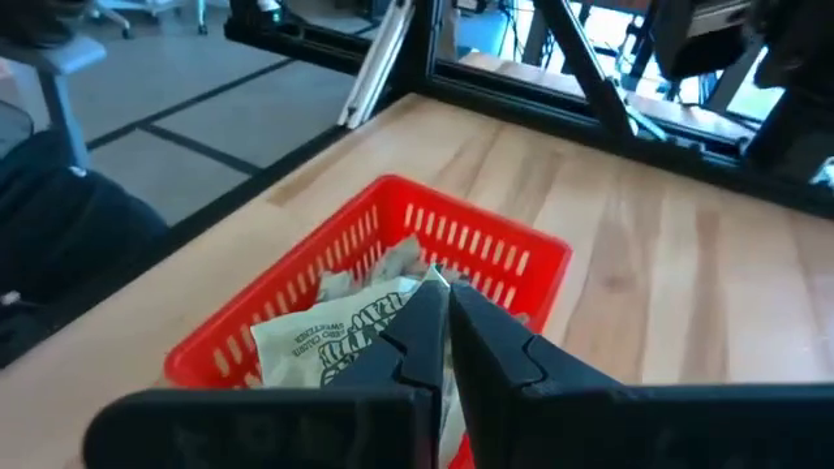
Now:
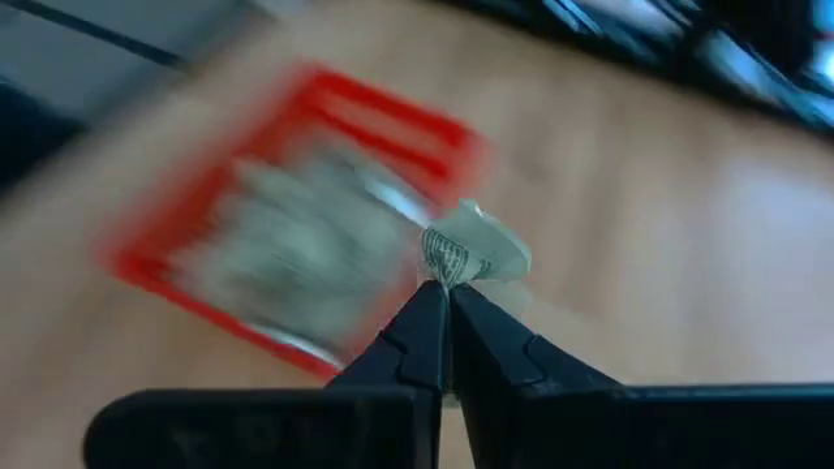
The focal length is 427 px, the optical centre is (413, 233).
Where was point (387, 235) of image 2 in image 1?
hidden
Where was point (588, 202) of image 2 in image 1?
[701, 329]
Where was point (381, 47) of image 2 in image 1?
[462, 166]
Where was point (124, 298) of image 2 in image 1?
hidden
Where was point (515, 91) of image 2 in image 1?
[601, 208]
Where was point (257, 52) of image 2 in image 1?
[347, 171]
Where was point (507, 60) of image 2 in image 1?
[589, 177]
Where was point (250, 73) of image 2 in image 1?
[339, 189]
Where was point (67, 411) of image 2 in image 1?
out of view
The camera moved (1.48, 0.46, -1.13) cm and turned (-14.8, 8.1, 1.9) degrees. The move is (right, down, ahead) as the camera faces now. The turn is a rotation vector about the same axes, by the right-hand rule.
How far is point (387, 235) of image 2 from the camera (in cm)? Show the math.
Same point in image 1: hidden, so can't triangulate
Depth ≈ 24.0 cm
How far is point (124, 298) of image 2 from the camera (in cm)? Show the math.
Same point in image 1: hidden, so can't triangulate
Depth ≈ 19.9 cm
